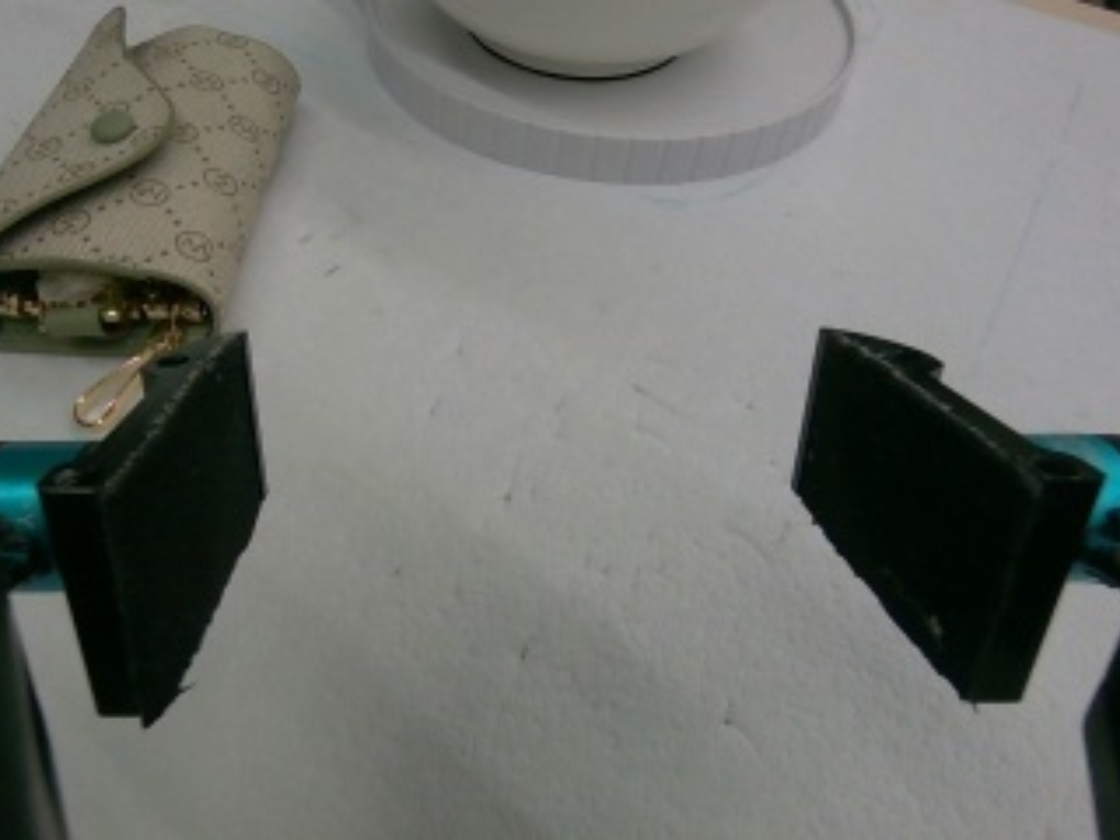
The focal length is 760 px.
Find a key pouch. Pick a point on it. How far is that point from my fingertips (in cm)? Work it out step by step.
Where the fingertips would meet: pixel (528, 463), depth ≈ 11.2 cm
Key pouch: pixel (89, 264), depth ≈ 16.3 cm
Ahead = object depth - fingertip depth = 16.3 - 11.2 = 5.1 cm
Right of the fingertips ≈ -9.0 cm
Down from the fingertips ≈ -4.0 cm
Distance = √(ahead² + right² + down²) = √(5.1² + (-9.0)² + (-4.0)²) = 11.1 cm
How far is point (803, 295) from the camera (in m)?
0.20
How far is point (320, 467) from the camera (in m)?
0.16
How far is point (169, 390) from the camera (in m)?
0.09
